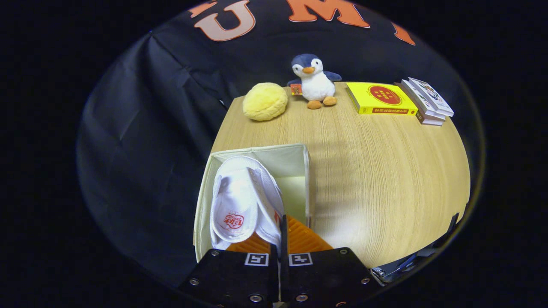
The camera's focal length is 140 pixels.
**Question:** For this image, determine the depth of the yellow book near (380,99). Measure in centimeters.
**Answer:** Its depth is about 34 cm.

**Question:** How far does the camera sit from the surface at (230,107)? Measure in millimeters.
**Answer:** Depth: 621 mm.

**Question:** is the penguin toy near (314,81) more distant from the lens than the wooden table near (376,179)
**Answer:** yes

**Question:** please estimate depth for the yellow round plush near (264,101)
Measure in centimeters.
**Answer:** Roughly 40 cm from the viewpoint.

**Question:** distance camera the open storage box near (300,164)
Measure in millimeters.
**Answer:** It's 282 mm away.

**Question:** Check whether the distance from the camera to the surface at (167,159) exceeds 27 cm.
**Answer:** yes

